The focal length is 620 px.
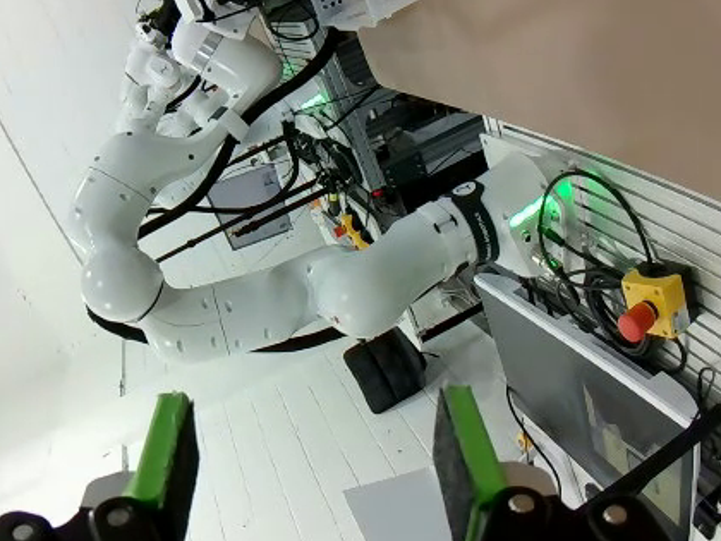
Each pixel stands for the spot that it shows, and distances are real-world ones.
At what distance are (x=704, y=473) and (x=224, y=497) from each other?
2721 mm

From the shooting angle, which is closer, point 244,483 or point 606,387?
point 606,387

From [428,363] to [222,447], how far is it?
4.038 feet

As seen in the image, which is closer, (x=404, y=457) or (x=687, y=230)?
(x=687, y=230)

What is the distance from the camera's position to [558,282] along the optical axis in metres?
0.970

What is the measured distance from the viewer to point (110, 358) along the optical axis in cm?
441.6

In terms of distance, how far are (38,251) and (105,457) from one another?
5.308 feet

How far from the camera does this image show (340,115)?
1.796 m

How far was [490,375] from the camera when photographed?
307.4 centimetres

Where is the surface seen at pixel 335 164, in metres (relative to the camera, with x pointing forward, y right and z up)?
(2.151, -0.084, 0.371)

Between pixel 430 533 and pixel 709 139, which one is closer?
pixel 709 139

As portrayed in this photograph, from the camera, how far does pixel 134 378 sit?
4.113 metres

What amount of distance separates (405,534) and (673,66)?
120.5 cm

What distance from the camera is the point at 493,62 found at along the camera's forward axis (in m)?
0.634

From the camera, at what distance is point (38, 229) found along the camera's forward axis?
4.030 meters

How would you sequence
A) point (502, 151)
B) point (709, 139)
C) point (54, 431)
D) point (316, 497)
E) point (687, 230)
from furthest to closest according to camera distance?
point (54, 431) > point (316, 497) > point (502, 151) > point (687, 230) > point (709, 139)

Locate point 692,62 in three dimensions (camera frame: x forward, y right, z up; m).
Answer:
(0.377, 0.236, 0.141)

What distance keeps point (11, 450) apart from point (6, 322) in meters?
1.004

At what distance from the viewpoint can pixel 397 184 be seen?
2.175 meters

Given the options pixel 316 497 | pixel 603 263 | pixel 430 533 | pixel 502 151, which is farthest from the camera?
pixel 316 497

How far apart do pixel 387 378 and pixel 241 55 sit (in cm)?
239.7

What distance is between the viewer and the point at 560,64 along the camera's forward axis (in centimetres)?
52.5

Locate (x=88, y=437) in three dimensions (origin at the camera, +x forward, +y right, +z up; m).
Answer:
(3.735, -1.772, -1.118)
